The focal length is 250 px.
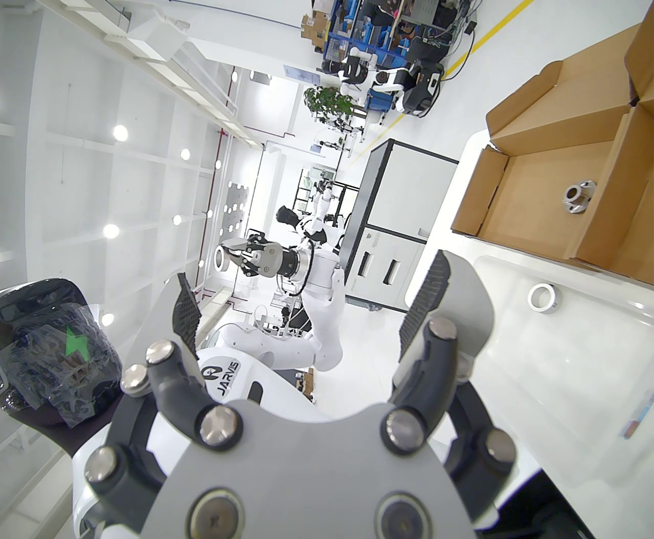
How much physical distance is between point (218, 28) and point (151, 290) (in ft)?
14.659

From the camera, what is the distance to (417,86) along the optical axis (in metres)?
3.045

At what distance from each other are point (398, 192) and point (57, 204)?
371.8cm

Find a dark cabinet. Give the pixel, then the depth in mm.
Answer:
(389, 229), 1122 mm

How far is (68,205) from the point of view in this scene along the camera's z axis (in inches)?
111.48

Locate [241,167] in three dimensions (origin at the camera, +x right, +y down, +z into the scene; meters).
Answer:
(-1.867, -2.505, 6.232)

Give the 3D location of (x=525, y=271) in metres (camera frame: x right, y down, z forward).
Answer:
(0.405, 0.012, 0.444)

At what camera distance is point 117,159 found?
334.7 cm

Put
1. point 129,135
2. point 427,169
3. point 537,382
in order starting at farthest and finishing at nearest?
point 129,135 > point 427,169 > point 537,382

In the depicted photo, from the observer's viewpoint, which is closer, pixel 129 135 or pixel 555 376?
pixel 555 376

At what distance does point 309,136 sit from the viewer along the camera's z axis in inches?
232.80

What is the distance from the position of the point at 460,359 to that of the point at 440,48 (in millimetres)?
4287

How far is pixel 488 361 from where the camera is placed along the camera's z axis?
47.3 cm

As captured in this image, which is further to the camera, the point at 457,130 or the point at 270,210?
the point at 270,210

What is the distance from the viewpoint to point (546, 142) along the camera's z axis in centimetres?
43.3

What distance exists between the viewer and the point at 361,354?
3.400 m

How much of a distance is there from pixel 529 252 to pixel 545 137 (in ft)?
0.750

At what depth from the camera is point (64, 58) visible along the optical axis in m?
2.338
